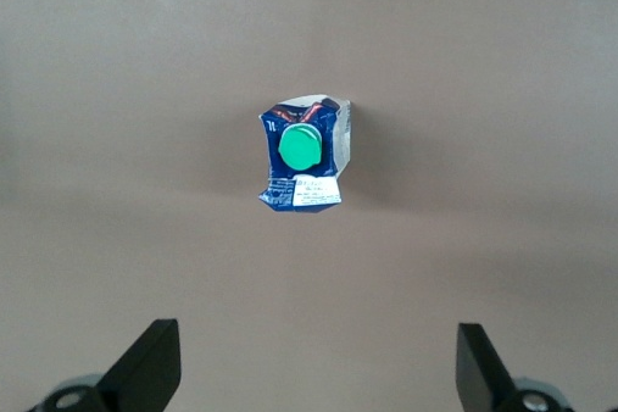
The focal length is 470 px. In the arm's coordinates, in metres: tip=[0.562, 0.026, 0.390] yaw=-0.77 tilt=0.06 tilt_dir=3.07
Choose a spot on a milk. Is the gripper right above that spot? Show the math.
Milk: pixel (305, 154)
Going straight down, the gripper lands at: (355, 163)
Offset right in the image ~ -0.031 m
Offset up in the image ~ 0.037 m
Image right, in the arm's axes = (cos(yaw), sin(yaw)) = (cos(-0.77), sin(-0.77)) = (0.718, -0.696)
Image up, in the arm's axes = (-sin(yaw), cos(yaw)) = (0.696, 0.718)
Move = offset right * image right + offset up * image up = -0.031 * (0.718, -0.696) + 0.037 * (0.696, 0.718) = (0.003, 0.048) m
Goal = tip + move = (0.562, 0.026) + (0.003, 0.048) = (0.565, 0.074) m
Length of the move = sqrt(0.003**2 + 0.048**2) = 0.048 m
Lined up (within 0.02 m)? 0.048 >= 0.02, so no
